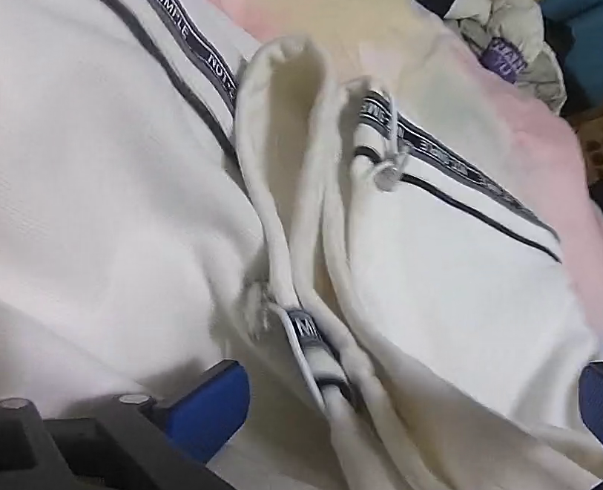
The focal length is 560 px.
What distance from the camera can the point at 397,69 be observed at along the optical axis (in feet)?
1.513

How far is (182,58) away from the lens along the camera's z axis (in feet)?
0.633

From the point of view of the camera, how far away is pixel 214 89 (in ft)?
0.652

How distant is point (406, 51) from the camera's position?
48.8cm

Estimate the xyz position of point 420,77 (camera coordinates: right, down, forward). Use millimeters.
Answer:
(106, -155, 491)

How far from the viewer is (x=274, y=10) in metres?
0.333

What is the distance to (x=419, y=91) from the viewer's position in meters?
0.480

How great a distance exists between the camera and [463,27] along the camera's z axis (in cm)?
107.0

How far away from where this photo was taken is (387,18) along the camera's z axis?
47.6 centimetres

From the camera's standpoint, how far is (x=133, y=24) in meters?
0.181
